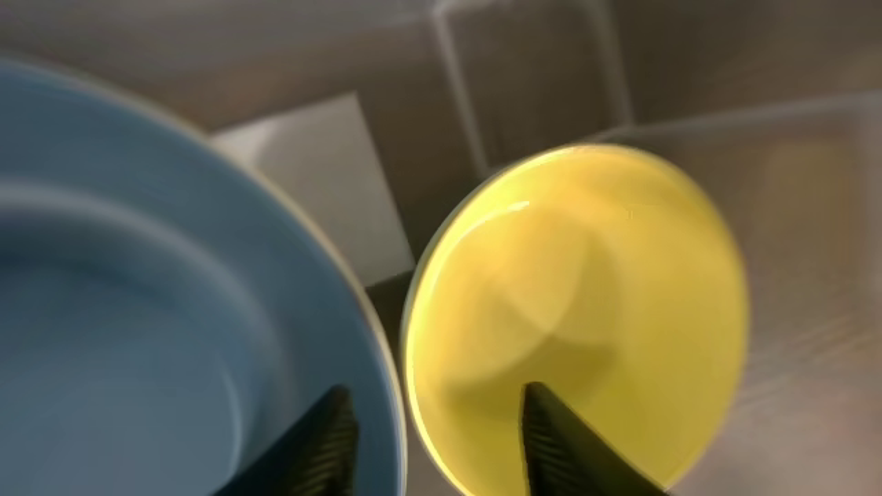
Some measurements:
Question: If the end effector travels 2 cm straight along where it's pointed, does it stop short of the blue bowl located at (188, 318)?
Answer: yes

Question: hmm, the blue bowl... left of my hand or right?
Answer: Looks like left.

